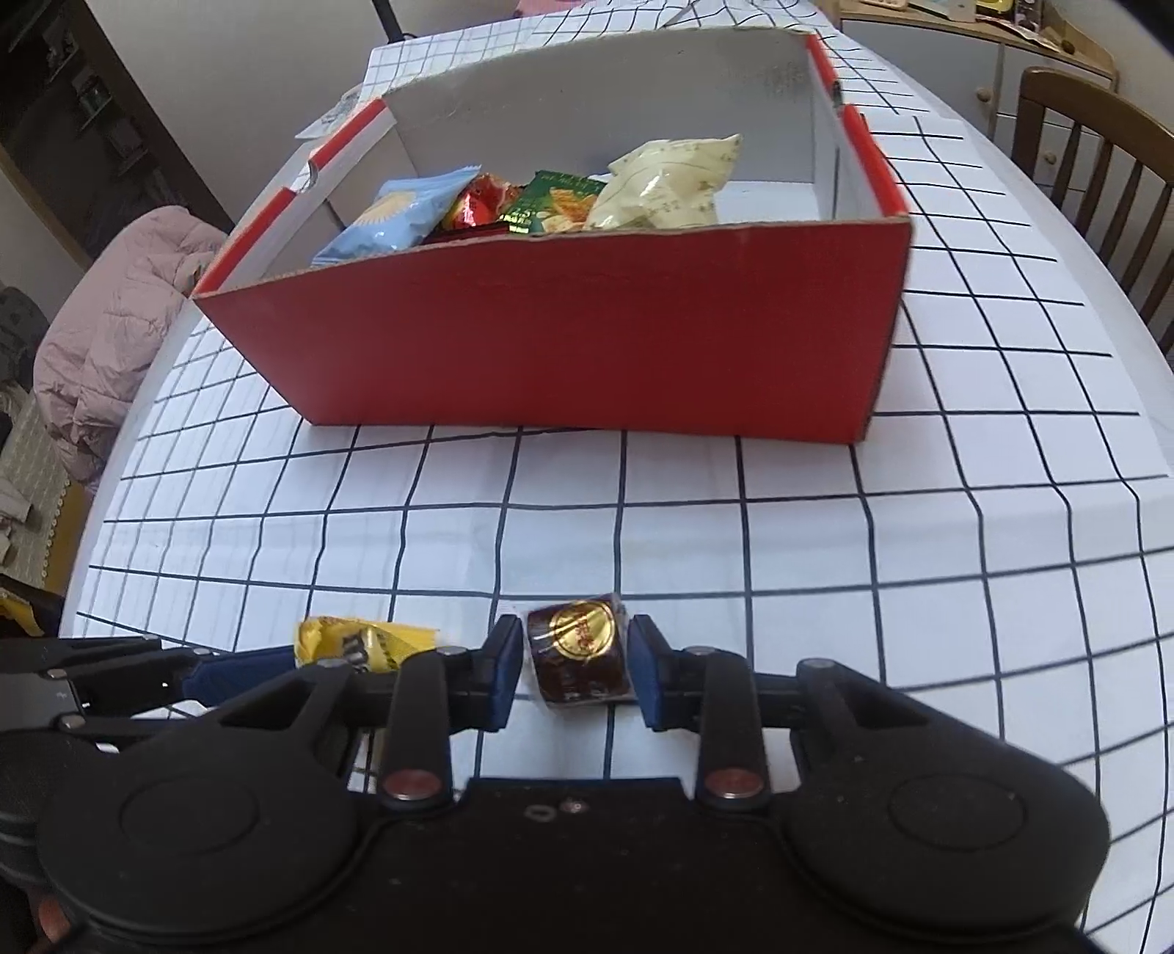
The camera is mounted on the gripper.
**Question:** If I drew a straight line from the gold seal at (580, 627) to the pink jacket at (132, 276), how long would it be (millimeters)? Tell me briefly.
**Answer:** Around 1154 mm.

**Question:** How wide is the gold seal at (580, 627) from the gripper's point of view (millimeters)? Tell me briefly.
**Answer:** Around 18 mm across.

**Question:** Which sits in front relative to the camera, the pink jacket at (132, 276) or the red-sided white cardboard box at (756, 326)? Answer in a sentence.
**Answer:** The red-sided white cardboard box sits closer.

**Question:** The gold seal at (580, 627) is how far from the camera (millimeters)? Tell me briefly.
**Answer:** Depth: 146 mm.

